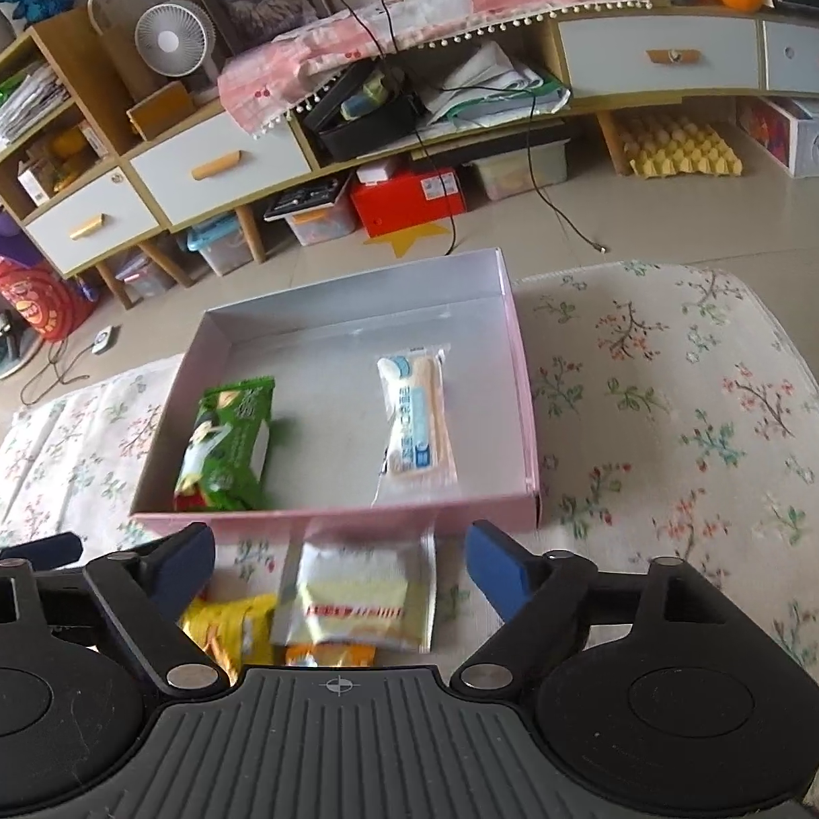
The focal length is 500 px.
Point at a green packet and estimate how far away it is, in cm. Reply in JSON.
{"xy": [230, 441], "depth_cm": 31.4}
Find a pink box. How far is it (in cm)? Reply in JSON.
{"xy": [319, 337], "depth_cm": 41.2}
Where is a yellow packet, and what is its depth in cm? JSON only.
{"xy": [230, 632], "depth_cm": 25.6}
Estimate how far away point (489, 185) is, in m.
0.965
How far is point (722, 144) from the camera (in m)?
0.791
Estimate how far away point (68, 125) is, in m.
1.002
